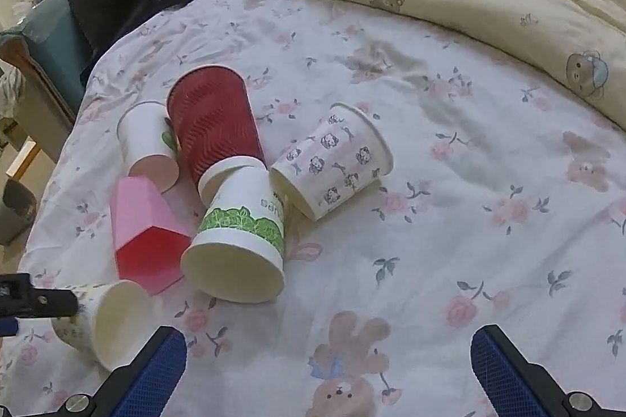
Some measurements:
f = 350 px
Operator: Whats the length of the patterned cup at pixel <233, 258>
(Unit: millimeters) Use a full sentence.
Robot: The real-world length of the patterned cup at pixel <233, 258> comes to approximately 94 mm.
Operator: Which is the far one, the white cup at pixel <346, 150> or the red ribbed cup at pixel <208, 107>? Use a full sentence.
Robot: Of the white cup at pixel <346, 150> and the red ribbed cup at pixel <208, 107>, the one sitting further away is the red ribbed cup.
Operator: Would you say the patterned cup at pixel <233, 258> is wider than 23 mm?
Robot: Yes.
